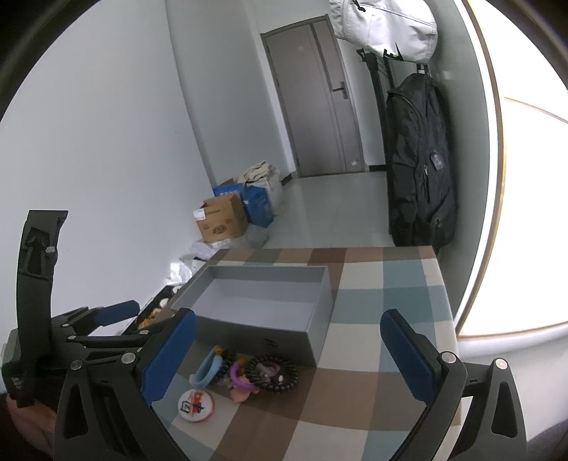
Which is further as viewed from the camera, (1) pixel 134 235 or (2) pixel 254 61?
(2) pixel 254 61

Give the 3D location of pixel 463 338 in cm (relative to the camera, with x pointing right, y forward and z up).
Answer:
(46.2, 40.7, -24.3)

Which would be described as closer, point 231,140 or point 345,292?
point 345,292

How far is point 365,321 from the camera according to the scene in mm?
238

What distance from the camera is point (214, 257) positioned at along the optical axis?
465 millimetres

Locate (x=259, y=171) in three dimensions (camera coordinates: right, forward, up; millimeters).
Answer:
(-217, 1486, 539)

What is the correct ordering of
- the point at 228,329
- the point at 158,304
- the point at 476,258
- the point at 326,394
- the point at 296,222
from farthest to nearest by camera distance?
the point at 296,222
the point at 158,304
the point at 476,258
the point at 228,329
the point at 326,394

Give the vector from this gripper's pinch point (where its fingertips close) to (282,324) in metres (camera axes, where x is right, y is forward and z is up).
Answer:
(-0.011, 0.137, -0.062)

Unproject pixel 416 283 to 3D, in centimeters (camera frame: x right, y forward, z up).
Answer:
(17.4, 26.1, -5.1)

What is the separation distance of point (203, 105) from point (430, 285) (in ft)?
5.547

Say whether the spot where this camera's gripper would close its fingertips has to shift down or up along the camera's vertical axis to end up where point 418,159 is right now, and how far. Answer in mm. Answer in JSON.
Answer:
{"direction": "up", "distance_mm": 213}

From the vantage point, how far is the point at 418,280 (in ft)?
0.871

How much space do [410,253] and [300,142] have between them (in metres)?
2.423

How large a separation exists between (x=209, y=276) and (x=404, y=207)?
0.438 m

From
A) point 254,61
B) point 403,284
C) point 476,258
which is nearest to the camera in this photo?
point 403,284

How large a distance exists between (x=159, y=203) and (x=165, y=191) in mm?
83

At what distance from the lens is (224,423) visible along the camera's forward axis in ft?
0.518

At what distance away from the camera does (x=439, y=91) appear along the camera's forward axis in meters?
0.297

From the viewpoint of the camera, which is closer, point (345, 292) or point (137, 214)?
point (345, 292)

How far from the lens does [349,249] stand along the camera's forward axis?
378 millimetres

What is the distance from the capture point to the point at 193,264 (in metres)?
1.126

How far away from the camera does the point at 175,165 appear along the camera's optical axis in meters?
1.109

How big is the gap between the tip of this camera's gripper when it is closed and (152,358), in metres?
0.086

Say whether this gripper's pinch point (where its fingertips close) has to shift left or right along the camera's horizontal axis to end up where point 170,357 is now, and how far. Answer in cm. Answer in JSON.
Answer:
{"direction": "left", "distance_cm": 5.0}

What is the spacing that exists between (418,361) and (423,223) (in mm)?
438

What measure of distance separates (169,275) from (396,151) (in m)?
1.209

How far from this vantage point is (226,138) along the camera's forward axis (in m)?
1.540
